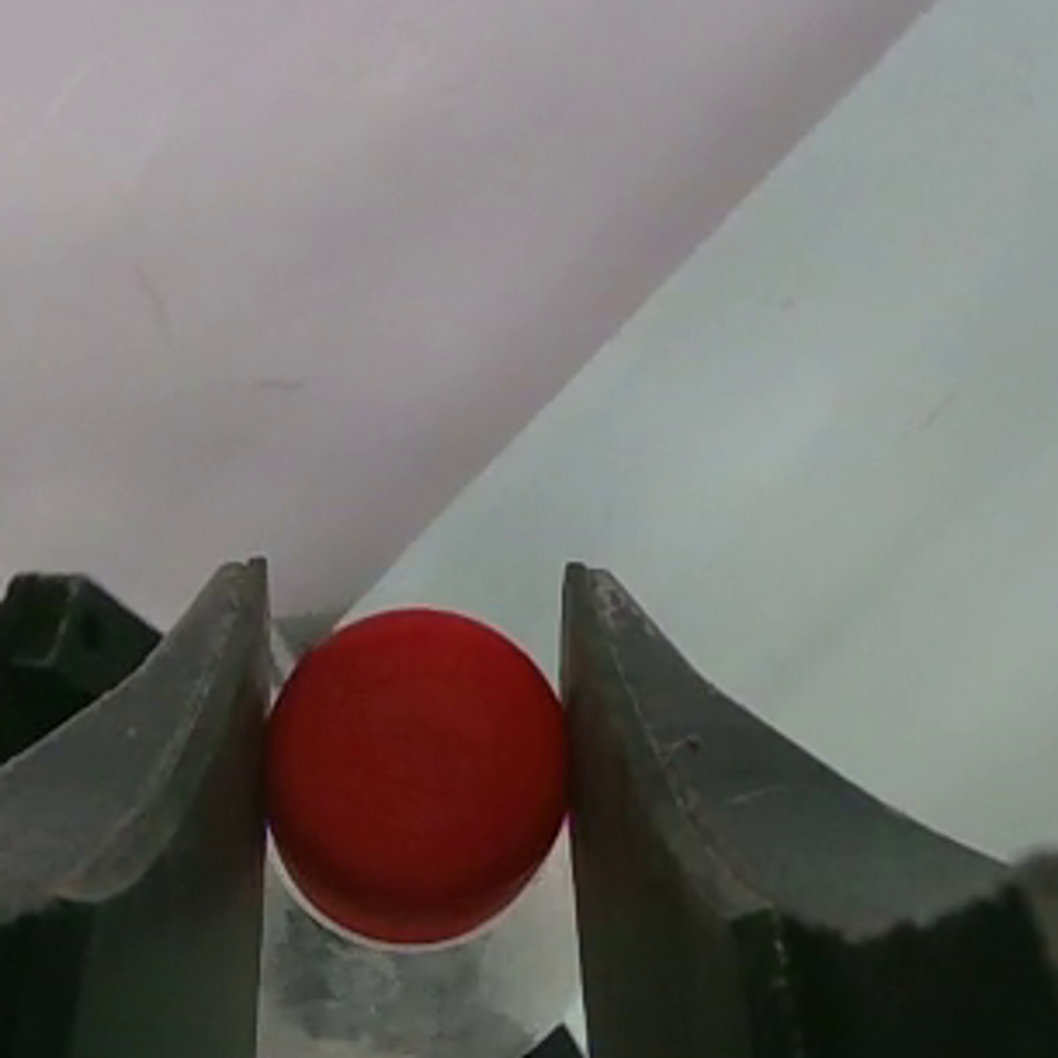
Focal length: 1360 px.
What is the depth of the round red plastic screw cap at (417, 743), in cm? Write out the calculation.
Physical size ≈ 3.1 cm
Endpoints: (417, 612), (417, 941)
Apparent size = 941 − 612 = 329 px
Depth = focal length × physical size / apparent size = 1360 × 3.1 / 329 = 12.8 cm
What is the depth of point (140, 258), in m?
0.785
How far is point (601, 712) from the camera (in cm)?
11.1
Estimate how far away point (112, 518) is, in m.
0.843
